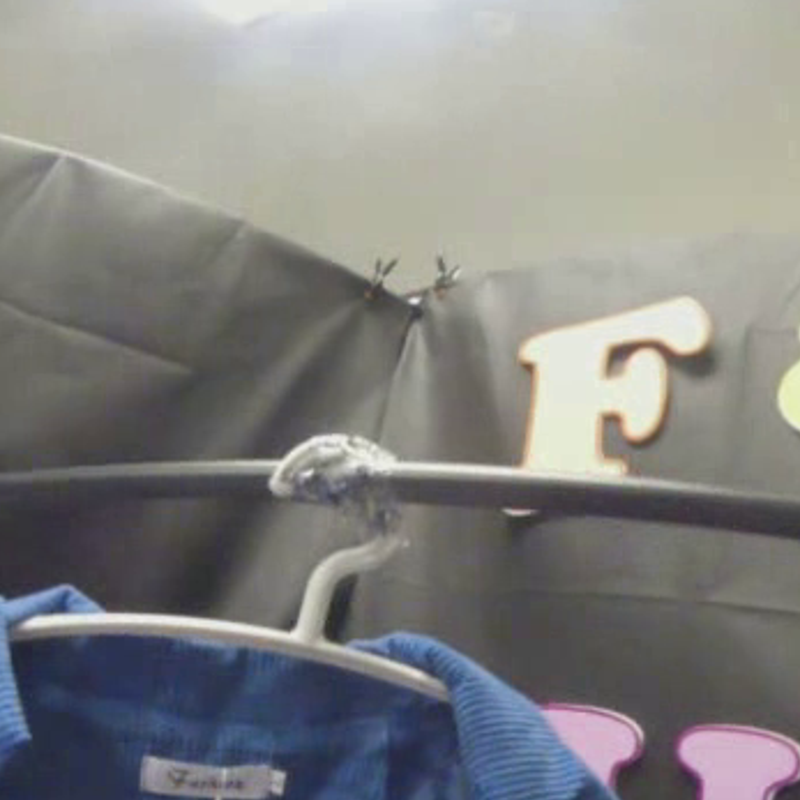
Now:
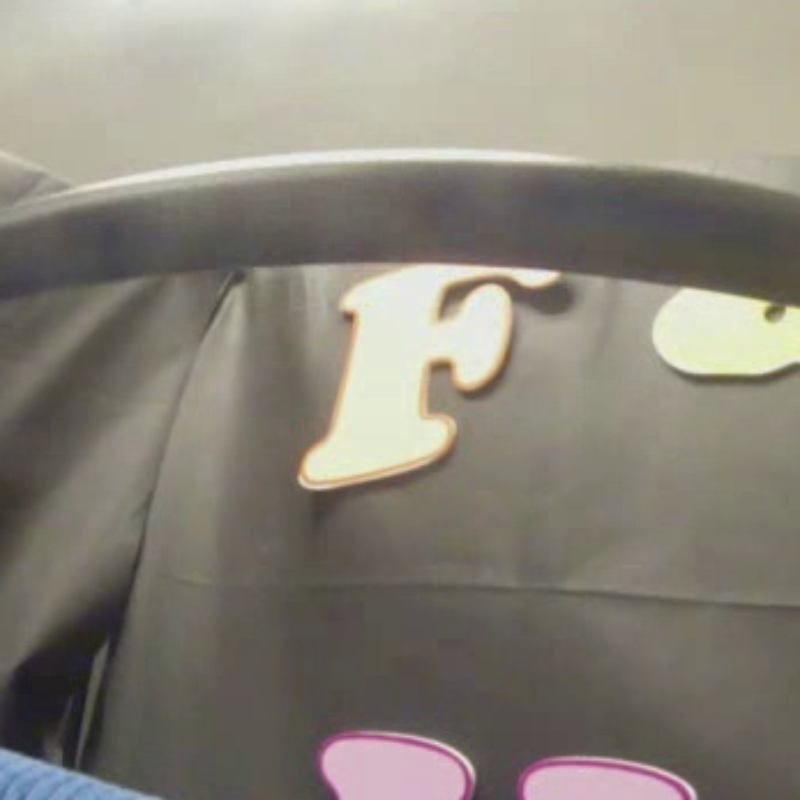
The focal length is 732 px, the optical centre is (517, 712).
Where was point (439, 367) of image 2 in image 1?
[610, 419]
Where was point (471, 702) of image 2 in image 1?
[639, 683]
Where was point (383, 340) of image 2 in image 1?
[561, 390]
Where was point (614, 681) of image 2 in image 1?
[748, 671]
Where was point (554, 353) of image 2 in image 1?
[701, 412]
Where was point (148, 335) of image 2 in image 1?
[349, 369]
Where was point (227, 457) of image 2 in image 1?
hidden
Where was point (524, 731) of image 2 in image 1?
[679, 706]
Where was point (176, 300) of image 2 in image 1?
[368, 338]
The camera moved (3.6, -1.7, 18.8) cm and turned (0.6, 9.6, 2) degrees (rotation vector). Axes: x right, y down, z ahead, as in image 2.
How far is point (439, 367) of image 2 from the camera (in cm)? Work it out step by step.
In image 1: (610, 419)
Lens distortion: too large to triangulate
Estimated depth ≈ 63.4 cm
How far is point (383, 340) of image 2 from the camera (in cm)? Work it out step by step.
In image 1: (561, 390)
Lens distortion: too large to triangulate
Estimated depth ≈ 67.5 cm
